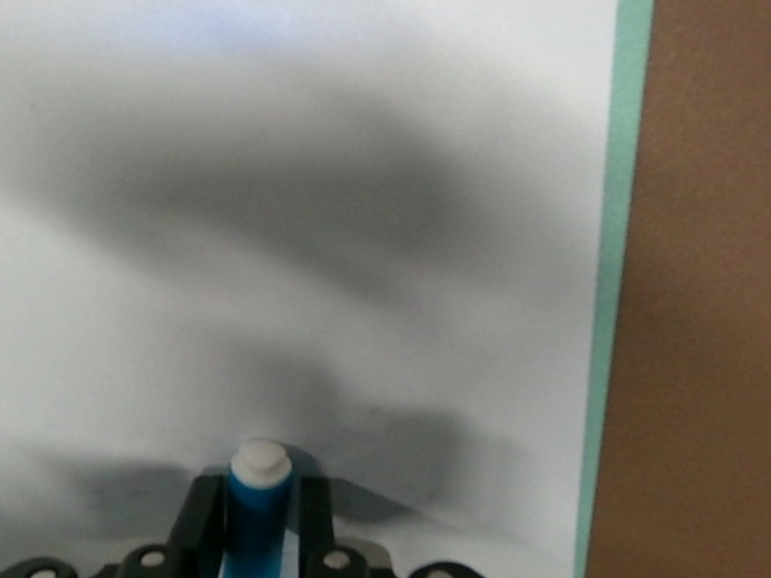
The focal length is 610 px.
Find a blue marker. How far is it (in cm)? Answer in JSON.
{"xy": [255, 561], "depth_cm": 14.9}
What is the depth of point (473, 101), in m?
0.131
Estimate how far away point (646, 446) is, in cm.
15.6
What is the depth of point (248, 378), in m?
0.154
